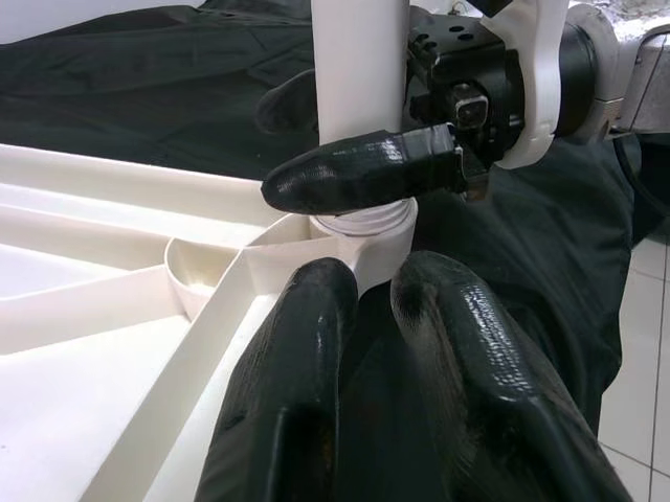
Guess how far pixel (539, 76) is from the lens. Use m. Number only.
0.148
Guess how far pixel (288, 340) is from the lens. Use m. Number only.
0.065
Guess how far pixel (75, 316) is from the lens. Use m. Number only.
0.189
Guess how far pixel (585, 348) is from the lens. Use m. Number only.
0.220
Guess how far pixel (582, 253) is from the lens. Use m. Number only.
0.257
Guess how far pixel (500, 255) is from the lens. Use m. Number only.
0.251
